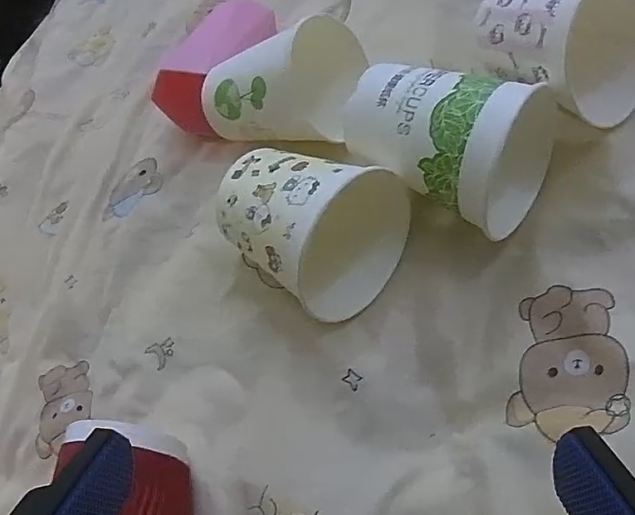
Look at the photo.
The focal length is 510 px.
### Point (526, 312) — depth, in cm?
20.1 centimeters

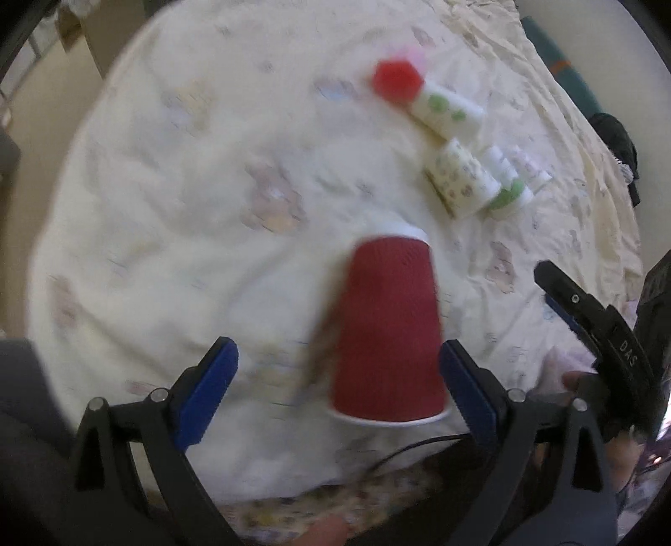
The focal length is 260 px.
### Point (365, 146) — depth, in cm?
24.5 centimeters

